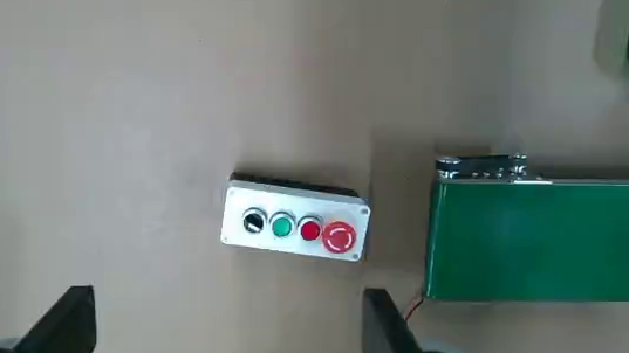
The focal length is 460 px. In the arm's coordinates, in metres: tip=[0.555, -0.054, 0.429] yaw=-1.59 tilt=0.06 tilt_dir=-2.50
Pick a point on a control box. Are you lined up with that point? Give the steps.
Control box: pixel (273, 214)
Spot straight below the gripper: (243, 130)
Gap right in the image ≈ 0.035 m
Gap up in the image ≈ -0.090 m
Image right, in the arm's axes = (cos(yaw), sin(yaw)) = (cos(-1.59), sin(-1.59)) = (-0.019, -1.000)
Image up, in the arm's axes = (-sin(yaw), cos(yaw)) = (1.000, -0.019)
Move = gap right * image right + gap up * image up = 0.035 * (-0.019, -1.000) + (-0.090) * (1.000, -0.019) = (-0.091, -0.033) m
New position = tip + move = (0.555, -0.054) + (-0.091, -0.033) = (0.464, -0.087) m
Distance to move = sqrt((-0.091)^2 + (-0.033)^2) = 0.097 m
Lined up (within 0.02 m)? 0.097 >= 0.02, so no
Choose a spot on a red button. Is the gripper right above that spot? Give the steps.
Red button: pixel (339, 240)
Spot straight below the gripper: (243, 130)
Gap right in the image ≈ 0.108 m
Gap up in the image ≈ -0.116 m
Image right, in the arm's axes = (cos(yaw), sin(yaw)) = (cos(-1.59), sin(-1.59)) = (-0.019, -1.000)
Image up, in the arm's axes = (-sin(yaw), cos(yaw)) = (1.000, -0.019)
Move = gap right * image right + gap up * image up = 0.108 * (-0.019, -1.000) + (-0.116) * (1.000, -0.019) = (-0.118, -0.106) m
New position = tip + move = (0.555, -0.054) + (-0.118, -0.106) = (0.437, -0.160) m
Distance to move = sqrt((-0.118)^2 + (-0.106)^2) = 0.159 m
Lined up (within 0.02 m)? 0.159 >= 0.02, so no
